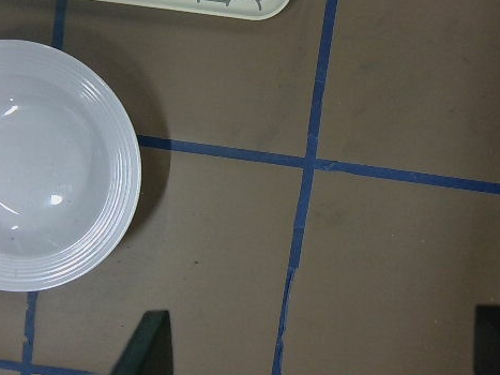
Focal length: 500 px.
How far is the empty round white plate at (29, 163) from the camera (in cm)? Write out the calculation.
True size ≈ 21.9 cm
Edge pixels: (39, 44), (39, 289)
Size in the image = 289 - 44 = 245 px
Depth = focal length × true size / size in the image = 500 × 21.9 / 245 = 44.7 cm
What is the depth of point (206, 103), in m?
0.461
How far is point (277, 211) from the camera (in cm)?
47.2
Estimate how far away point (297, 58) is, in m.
0.457
